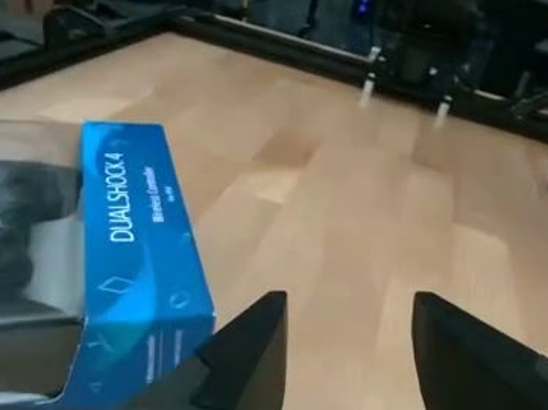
1. Say how the jaws should travel, in their own frame, to arrive at the blue controller box seen at 52,322. Use centimetres. A rough figure will do.
10 cm left, 4 cm down and 6 cm forward from the fingertips.
